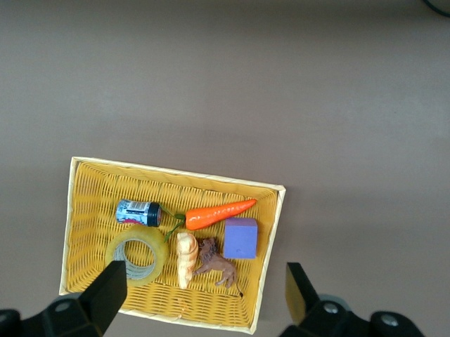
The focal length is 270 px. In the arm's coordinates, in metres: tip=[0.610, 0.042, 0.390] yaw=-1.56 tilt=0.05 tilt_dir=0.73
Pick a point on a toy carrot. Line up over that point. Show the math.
Toy carrot: at (197, 217)
Spot straight below the gripper: (225, 186)
Gap right in the picture ≈ -0.054 m
Gap up in the picture ≈ -0.060 m
Picture right, in the arm's axes = (cos(yaw), sin(yaw)) = (cos(-1.56), sin(-1.56)) = (0.011, -1.000)
Picture up, in the arm's axes = (-sin(yaw), cos(yaw)) = (1.000, 0.011)
Move = gap right · picture right + gap up · picture up = -0.054 · (0.011, -1.000) + (-0.060) · (1.000, 0.011) = (-0.061, 0.053) m
Target = tip + move = (0.610, 0.042) + (-0.061, 0.053) = (0.549, 0.095) m
Distance to move = √((-0.061)² + 0.053²) = 0.081 m
Lined up before the move (within 0.02 m)? 0.081 ≥ 0.02, so no
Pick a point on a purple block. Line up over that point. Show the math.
Purple block: at (241, 229)
Spot straight below the gripper: (225, 186)
Gap right in the picture ≈ 0.028 m
Gap up in the picture ≈ -0.077 m
Picture right, in the arm's axes = (cos(yaw), sin(yaw)) = (cos(-1.56), sin(-1.56)) = (0.011, -1.000)
Picture up, in the arm's axes = (-sin(yaw), cos(yaw)) = (1.000, 0.011)
Move = gap right · picture right + gap up · picture up = 0.028 · (0.011, -1.000) + (-0.077) · (1.000, 0.011) = (-0.077, -0.029) m
Target = tip + move = (0.610, 0.042) + (-0.077, -0.029) = (0.533, 0.013) m
Distance to move = √((-0.077)² + (-0.029)²) = 0.082 m
Lined up before the move (within 0.02 m)? 0.082 ≥ 0.02, so no
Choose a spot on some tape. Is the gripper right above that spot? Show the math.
Tape: at (139, 275)
Spot straight below the gripper: (225, 186)
Gap right in the picture ≈ -0.173 m
Gap up in the picture ≈ -0.176 m
Picture right, in the arm's axes = (cos(yaw), sin(yaw)) = (cos(-1.56), sin(-1.56)) = (0.011, -1.000)
Picture up, in the arm's axes = (-sin(yaw), cos(yaw)) = (1.000, 0.011)
Move = gap right · picture right + gap up · picture up = -0.173 · (0.011, -1.000) + (-0.176) · (1.000, 0.011) = (-0.178, 0.171) m
Target = tip + move = (0.610, 0.042) + (-0.178, 0.171) = (0.432, 0.213) m
Distance to move = √((-0.178)² + 0.171²) = 0.247 m
Lined up (within 0.02 m)? 0.247 ≥ 0.02, so no
